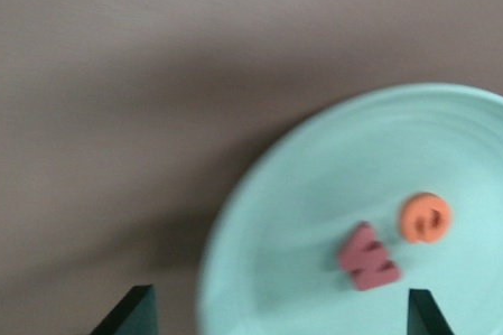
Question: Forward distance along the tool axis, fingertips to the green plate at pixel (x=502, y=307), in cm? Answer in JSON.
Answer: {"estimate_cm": 6.9}

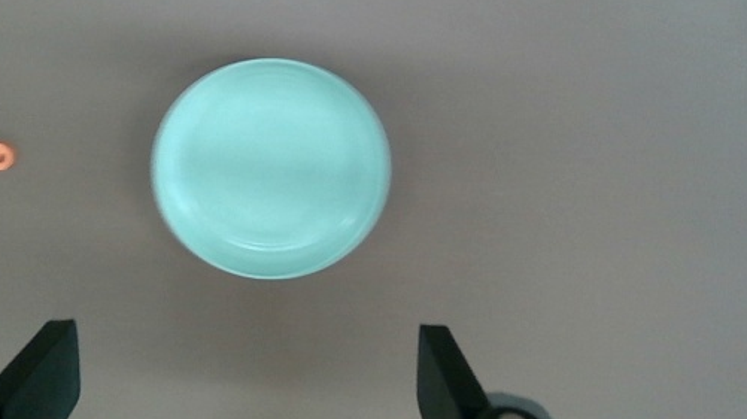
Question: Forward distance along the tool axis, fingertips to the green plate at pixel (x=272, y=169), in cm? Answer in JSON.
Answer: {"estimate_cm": 34.7}

